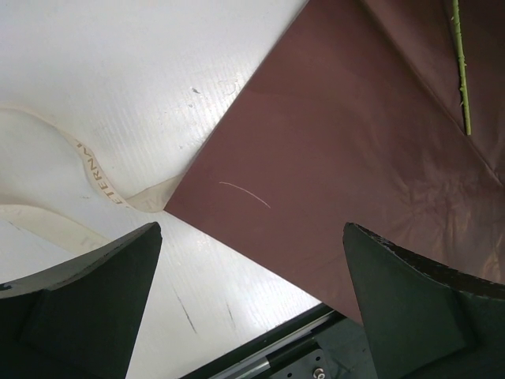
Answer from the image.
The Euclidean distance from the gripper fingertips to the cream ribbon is 19.3 cm.
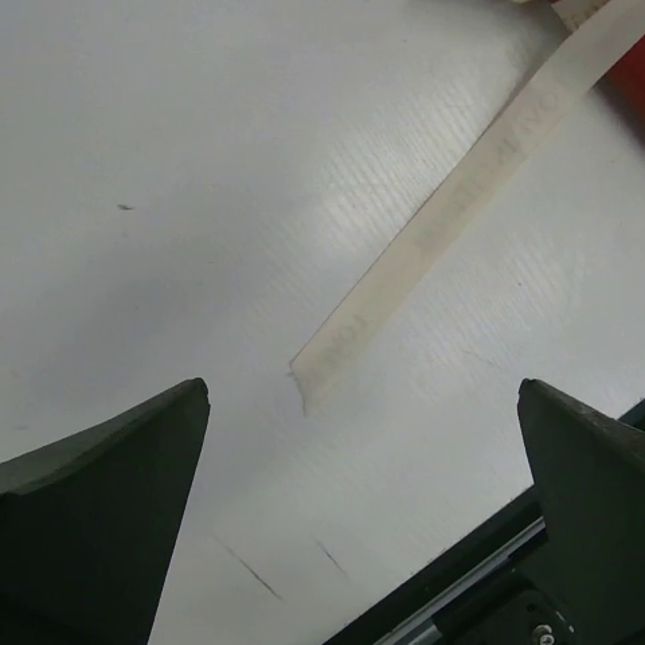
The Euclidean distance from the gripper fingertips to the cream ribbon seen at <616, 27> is 22.4 cm.
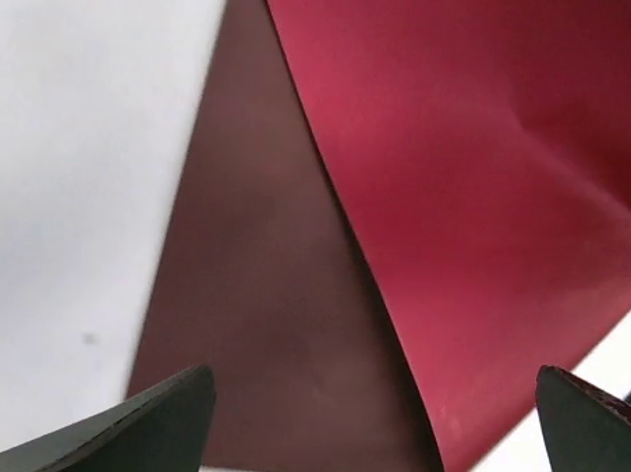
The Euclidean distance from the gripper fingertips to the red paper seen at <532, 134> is 18.8 cm.
